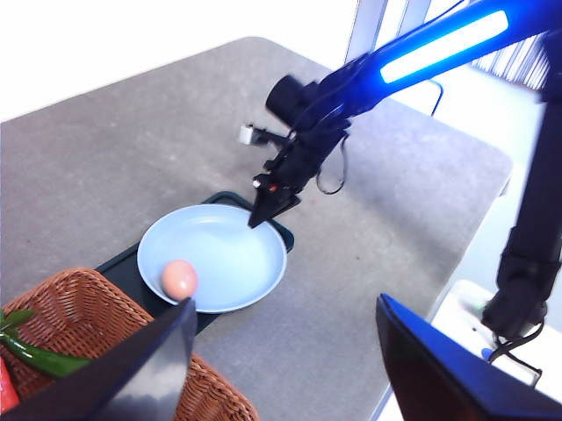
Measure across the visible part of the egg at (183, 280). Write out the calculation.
True span ≈ 4.6 cm
Edges: (161, 280), (197, 280)
Span in the image = 197 − 161 = 36 px
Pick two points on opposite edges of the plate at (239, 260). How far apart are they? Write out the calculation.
True span ≈ 20.5 cm
Edges: (137, 258), (285, 258)
Span in the image = 285 − 137 = 148 px
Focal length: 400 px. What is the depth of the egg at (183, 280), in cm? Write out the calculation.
Depth = focal length × true span ÷ span in the image = 400 × 4.6 ÷ 36 = 51.1 cm
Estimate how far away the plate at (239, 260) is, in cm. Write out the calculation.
Depth = focal length × true span ÷ span in the image = 400 × 20.5 ÷ 148 = 55.4 cm
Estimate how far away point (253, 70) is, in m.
1.019
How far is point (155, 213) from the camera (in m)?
0.632
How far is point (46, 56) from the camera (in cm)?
73.1
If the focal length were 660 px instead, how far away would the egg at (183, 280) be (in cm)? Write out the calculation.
Depth = focal length × true span ÷ span in the image = 660 × 4.6 ÷ 36 = 84.3 cm
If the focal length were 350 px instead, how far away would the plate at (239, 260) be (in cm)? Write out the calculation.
Depth = focal length × true span ÷ span in the image = 350 × 20.5 ÷ 148 = 48.5 cm
